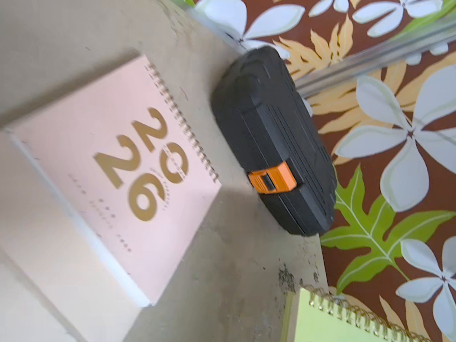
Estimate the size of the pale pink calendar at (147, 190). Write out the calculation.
True size: about 14.8 cm
Endpoints: (74, 92), (188, 245)
Apparent size = sqrt((188 - 74)^2 + (245 - 92)^2) = 191 px
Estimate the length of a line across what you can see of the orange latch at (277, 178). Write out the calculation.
True size: about 5.4 cm
Endpoints: (253, 187), (292, 174)
Apparent size = sqrt((292 - 253)^2 + (187 - 174)^2) = 41 px
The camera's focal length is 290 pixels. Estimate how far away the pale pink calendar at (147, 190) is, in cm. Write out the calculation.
Depth = focal length * true size / apparent size = 290 * 14.8 / 191 = 22.5 cm
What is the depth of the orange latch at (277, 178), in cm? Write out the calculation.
Depth = focal length * true size / apparent size = 290 * 5.4 / 41 = 38.2 cm
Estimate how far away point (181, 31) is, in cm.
34.9
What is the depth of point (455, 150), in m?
0.489
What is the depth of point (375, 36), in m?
0.537
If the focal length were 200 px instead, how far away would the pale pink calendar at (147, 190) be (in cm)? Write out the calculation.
Depth = focal length * true size / apparent size = 200 * 14.8 / 191 = 15.5 cm
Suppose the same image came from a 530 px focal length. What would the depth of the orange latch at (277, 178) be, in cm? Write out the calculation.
Depth = focal length * true size / apparent size = 530 * 5.4 / 41 = 69.8 cm
